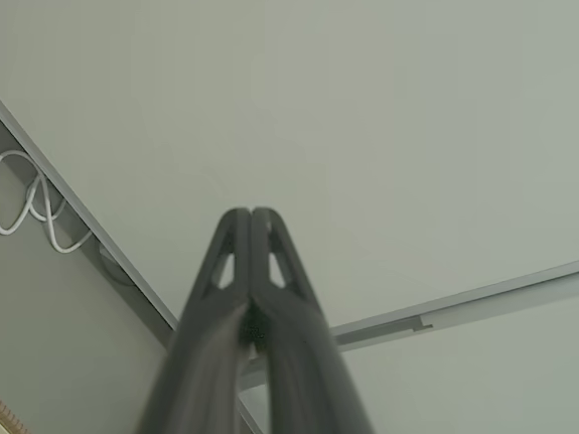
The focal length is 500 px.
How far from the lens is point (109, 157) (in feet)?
2.350

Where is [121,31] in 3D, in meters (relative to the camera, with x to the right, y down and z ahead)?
(-0.215, -0.238, 0.607)

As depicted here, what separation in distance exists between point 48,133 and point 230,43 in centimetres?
30.3

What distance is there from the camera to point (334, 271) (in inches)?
33.41

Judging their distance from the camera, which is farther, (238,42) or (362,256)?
(362,256)

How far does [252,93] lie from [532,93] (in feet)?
1.222

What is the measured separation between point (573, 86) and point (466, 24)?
0.174m

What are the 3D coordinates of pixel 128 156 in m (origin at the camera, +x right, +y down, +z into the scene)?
(-0.239, -0.090, 0.716)

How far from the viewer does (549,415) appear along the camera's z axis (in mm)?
1073

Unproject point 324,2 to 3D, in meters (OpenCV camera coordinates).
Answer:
(0.044, -0.262, 0.588)

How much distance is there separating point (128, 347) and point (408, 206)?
551mm

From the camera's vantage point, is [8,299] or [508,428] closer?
[8,299]

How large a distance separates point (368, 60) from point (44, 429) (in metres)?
0.659

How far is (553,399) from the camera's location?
1.044 meters

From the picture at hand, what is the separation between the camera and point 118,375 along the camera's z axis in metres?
0.839

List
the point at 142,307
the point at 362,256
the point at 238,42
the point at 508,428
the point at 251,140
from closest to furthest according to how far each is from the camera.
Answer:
the point at 238,42 → the point at 251,140 → the point at 362,256 → the point at 142,307 → the point at 508,428

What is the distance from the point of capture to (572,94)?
2.153ft

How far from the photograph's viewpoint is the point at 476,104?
2.188ft

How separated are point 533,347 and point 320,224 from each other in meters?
0.497

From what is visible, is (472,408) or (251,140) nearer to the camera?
(251,140)

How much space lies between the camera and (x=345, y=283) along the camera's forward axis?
866 millimetres

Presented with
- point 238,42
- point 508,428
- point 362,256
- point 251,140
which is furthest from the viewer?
point 508,428

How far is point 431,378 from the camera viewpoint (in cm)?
101.1
